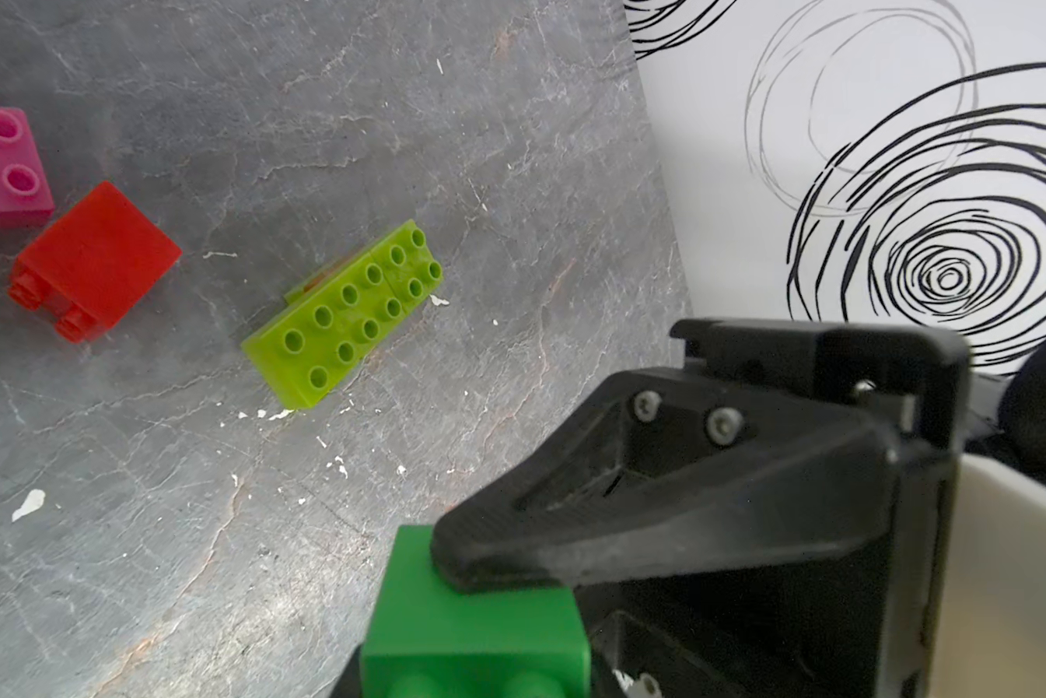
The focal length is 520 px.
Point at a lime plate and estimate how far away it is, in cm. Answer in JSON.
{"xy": [343, 313], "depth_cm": 21.5}
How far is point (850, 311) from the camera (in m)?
0.60
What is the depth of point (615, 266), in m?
0.52
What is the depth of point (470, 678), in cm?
7.1
